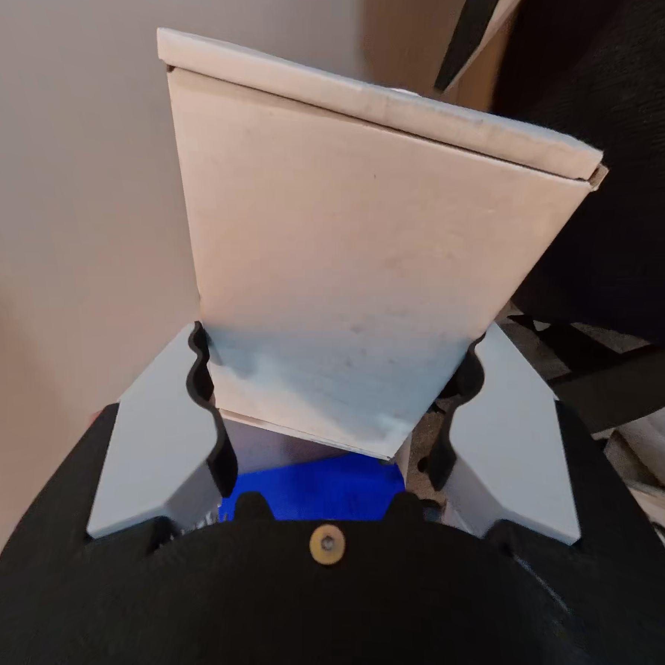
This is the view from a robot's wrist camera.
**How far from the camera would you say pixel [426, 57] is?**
20.3 centimeters

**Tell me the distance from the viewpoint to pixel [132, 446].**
7.0 centimeters

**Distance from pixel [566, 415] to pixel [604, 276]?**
26.7 centimeters

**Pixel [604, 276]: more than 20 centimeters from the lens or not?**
Yes

